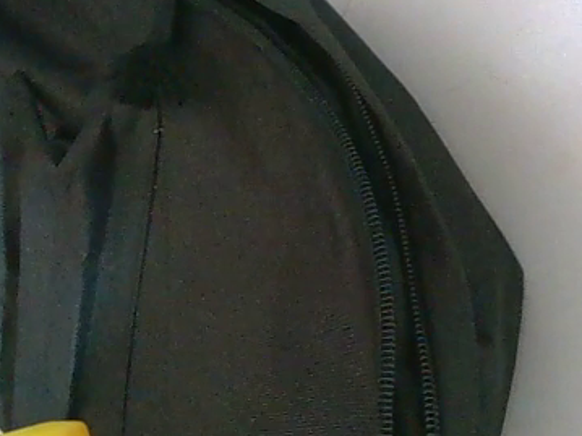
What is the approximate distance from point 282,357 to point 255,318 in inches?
0.72

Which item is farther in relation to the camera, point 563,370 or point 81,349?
point 81,349

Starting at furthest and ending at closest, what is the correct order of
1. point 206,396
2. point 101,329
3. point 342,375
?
point 101,329, point 206,396, point 342,375

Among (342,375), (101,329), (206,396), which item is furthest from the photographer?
(101,329)

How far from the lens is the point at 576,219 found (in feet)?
0.655

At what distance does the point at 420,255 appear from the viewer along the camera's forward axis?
0.175 meters

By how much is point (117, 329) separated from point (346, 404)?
13.9 cm

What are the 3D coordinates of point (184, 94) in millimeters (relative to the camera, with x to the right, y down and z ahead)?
(-41, -48, 252)

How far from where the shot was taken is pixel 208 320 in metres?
0.238

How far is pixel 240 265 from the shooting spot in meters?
0.226

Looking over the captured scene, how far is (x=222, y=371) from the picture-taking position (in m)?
0.231

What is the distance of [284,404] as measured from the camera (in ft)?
0.681

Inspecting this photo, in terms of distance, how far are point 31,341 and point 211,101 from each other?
17.1 cm

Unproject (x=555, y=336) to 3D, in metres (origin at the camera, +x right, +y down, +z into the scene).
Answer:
(0.087, 0.039, 0.204)

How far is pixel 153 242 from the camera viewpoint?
26.6 cm

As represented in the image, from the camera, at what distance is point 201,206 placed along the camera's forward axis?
0.801 feet

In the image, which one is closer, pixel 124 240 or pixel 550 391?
pixel 550 391

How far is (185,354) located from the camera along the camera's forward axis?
0.818 feet

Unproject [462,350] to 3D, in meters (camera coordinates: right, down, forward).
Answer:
(0.047, 0.036, 0.170)

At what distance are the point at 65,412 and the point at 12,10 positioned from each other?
20.1 centimetres

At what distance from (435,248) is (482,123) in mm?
72

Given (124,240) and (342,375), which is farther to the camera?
(124,240)

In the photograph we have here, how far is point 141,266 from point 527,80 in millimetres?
170
